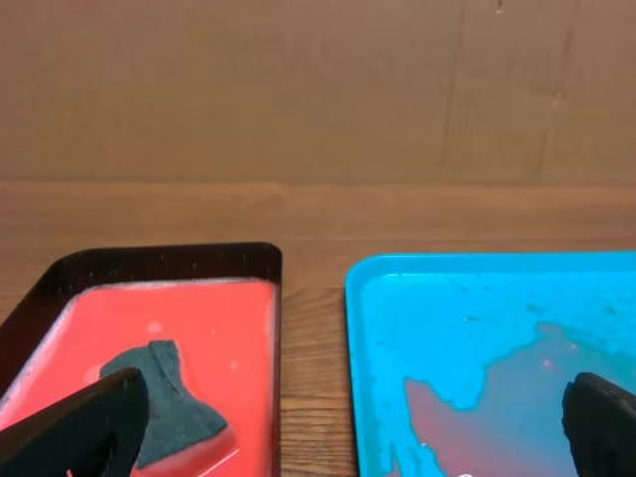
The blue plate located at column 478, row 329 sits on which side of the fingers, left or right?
Right.
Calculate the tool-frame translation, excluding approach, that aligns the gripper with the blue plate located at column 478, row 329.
Right 101 millimetres, down 151 millimetres.
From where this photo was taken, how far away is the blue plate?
356 millimetres.
